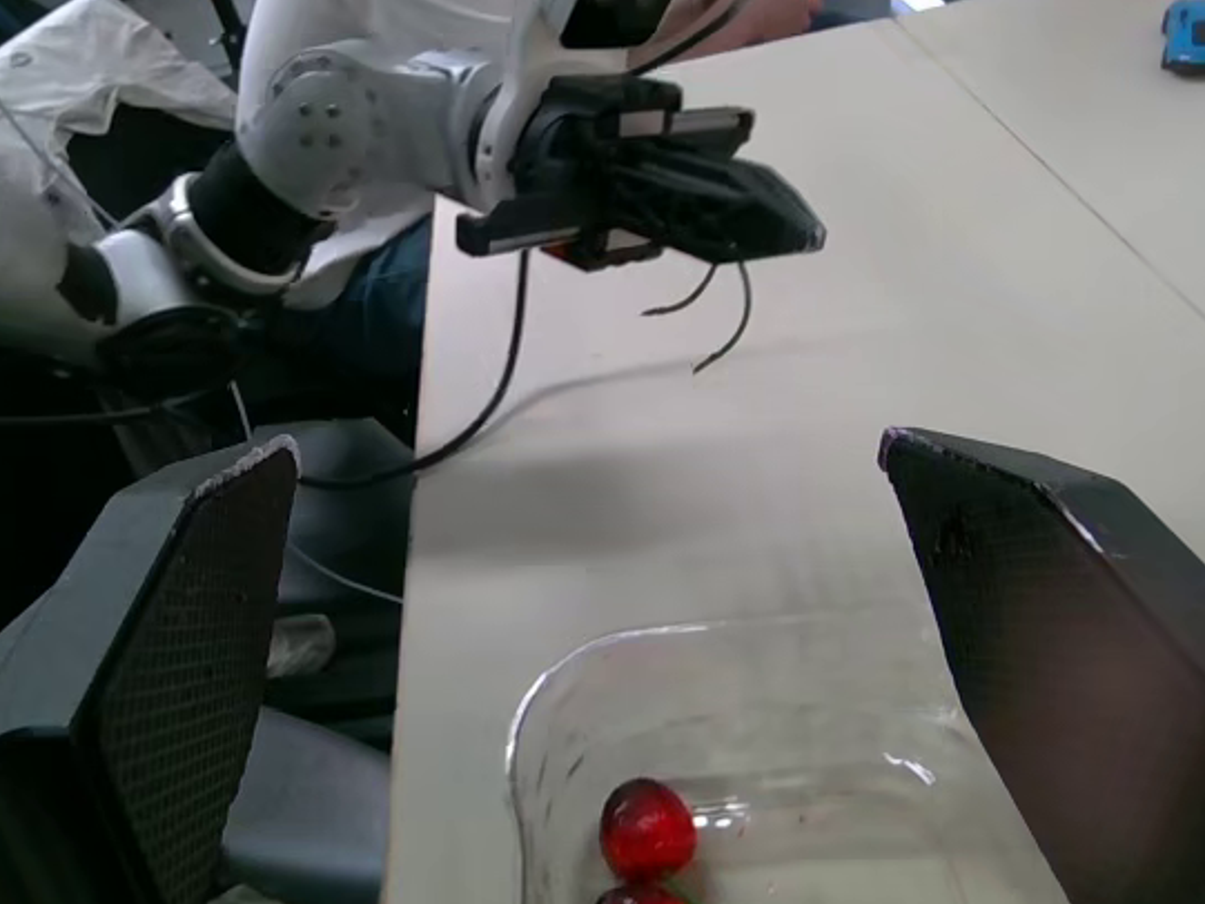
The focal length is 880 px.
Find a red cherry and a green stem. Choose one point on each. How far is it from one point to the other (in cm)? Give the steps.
Red cherry: at (644, 829), depth ≈ 27.6 cm
Green stem: at (676, 889), depth ≈ 28.4 cm
Offset in the image plane ≈ 2.7 cm
Depth offset = 28.4 − 27.6 = 0.8 cm
Distance = √(offset in the image plane² + depth offset²) = √(2.7² + 0.8²) = 2.8 cm
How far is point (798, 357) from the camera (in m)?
0.45
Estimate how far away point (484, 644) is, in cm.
37.1
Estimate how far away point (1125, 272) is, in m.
0.44
